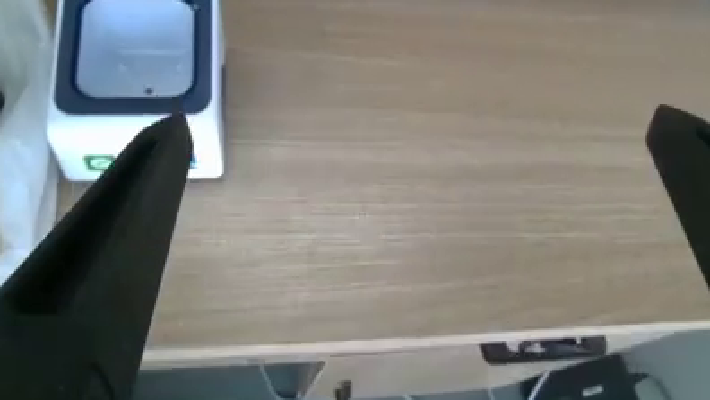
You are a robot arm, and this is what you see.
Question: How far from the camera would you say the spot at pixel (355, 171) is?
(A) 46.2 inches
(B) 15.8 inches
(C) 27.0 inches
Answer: (B)

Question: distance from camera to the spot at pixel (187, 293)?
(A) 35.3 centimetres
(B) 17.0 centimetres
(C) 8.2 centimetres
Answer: (A)

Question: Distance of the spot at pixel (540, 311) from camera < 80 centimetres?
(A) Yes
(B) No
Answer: (A)

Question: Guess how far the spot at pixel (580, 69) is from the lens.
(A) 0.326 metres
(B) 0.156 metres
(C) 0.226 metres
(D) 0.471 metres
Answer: (D)

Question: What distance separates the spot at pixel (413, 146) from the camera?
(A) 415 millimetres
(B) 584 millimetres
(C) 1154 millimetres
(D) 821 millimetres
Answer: (A)

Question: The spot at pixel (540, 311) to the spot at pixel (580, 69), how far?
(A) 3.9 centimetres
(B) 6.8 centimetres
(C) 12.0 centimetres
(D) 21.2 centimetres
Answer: (D)

